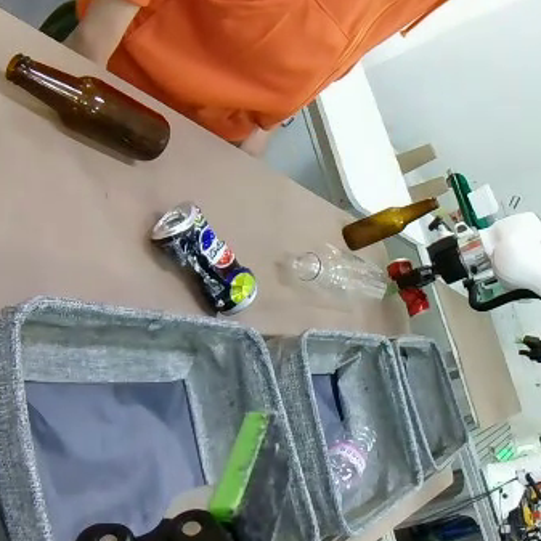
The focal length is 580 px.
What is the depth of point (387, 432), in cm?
81.1
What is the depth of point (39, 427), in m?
0.359
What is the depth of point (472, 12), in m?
2.746
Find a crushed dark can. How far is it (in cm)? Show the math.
Position in the image: (183, 233)
Edges: (165, 213), (247, 305)
Span in the image = sqrt((247 - 165)^2 + (305 - 213)^2) = 123 px
Actual span: about 13.2 cm
Distance from the camera = focal length * actual span / span in the image = 580 * 13.2 / 123 = 62.2 cm
